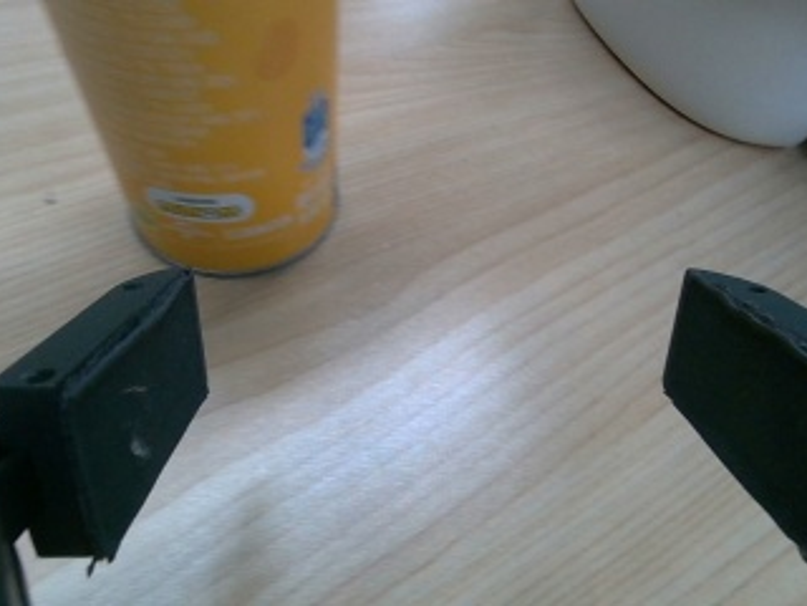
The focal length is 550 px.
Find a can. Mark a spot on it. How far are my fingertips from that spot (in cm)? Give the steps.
Where the fingertips would meet: pixel (449, 313), depth: about 11.2 cm
Can: pixel (205, 74), depth: about 11.5 cm
Forward = object depth - fingertip depth = 11.5 - 11.2 = 0.3 cm
Right of the fingertips: about -5.1 cm
Down from the fingertips: about -5.0 cm
Distance = sqrt(forward^2 + right^2 + down^2) = sqrt(0.3^2 + (-5.1)^2 + (-5.0)^2) = 7.1 cm
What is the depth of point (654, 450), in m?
0.152
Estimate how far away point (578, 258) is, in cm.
18.9
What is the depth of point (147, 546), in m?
0.126
